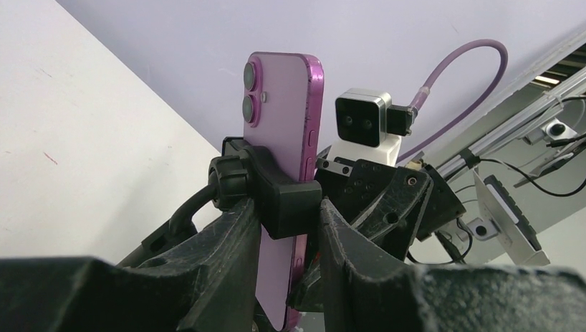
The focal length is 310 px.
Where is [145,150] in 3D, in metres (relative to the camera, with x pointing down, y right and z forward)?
(-0.022, -0.216, 0.459)

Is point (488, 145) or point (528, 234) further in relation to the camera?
point (488, 145)

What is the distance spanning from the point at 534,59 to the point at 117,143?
0.885 m

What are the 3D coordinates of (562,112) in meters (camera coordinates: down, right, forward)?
(-0.114, 0.570, 0.642)

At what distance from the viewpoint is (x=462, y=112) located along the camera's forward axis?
0.747 meters

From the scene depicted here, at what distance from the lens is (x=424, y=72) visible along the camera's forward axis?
680 millimetres

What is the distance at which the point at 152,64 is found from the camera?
614 mm

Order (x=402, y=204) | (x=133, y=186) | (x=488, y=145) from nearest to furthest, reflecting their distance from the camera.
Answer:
(x=402, y=204) → (x=133, y=186) → (x=488, y=145)

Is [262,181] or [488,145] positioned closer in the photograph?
[262,181]

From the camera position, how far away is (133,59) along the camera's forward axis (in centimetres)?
60.7

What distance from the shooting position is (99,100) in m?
0.449

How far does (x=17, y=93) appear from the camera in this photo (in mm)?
342

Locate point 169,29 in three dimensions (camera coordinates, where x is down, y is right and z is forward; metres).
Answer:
(-0.256, -0.233, 0.589)

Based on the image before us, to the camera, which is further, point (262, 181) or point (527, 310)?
point (262, 181)

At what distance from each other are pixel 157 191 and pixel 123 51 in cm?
34.0

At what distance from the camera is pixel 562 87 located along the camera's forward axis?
618 mm

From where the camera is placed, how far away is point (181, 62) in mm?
614

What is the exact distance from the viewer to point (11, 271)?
1.34 inches

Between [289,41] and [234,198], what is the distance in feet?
1.729

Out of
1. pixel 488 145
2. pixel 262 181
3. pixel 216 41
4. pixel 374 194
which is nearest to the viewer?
pixel 262 181

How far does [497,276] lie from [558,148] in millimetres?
810

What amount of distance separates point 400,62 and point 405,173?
52.1 cm

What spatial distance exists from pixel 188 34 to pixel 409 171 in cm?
53.6
